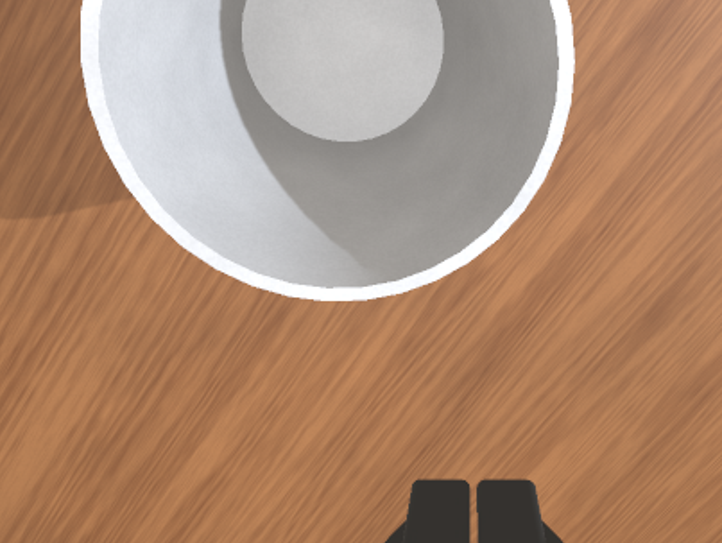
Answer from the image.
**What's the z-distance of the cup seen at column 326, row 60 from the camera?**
0.202 metres

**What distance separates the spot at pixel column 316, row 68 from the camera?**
0.203 metres

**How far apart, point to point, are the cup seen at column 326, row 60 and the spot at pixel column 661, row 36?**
0.099 metres

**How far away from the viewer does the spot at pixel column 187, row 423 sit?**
0.254 metres

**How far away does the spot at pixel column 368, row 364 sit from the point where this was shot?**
0.246 metres

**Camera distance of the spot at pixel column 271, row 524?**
0.273 metres

